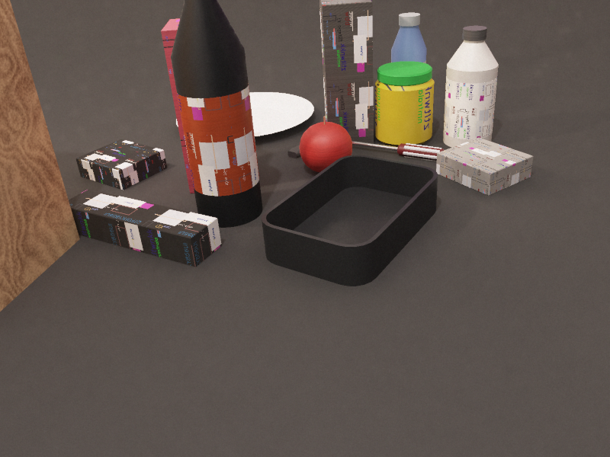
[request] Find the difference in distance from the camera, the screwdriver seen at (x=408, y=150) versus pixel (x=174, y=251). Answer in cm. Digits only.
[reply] 18.9
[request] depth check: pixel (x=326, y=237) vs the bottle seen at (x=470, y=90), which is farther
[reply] bottle seen at (x=470, y=90)
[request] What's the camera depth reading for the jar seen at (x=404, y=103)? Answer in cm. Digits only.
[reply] 81.2
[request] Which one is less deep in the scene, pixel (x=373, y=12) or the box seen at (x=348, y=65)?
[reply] box seen at (x=348, y=65)
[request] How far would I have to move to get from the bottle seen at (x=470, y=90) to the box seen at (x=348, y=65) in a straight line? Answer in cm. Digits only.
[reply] 16.4
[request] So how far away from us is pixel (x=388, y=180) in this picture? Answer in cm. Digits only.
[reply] 71.7
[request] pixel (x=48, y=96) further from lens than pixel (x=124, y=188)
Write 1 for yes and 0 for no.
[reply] 1
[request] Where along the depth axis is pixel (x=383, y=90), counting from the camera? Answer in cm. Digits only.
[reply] 81.8
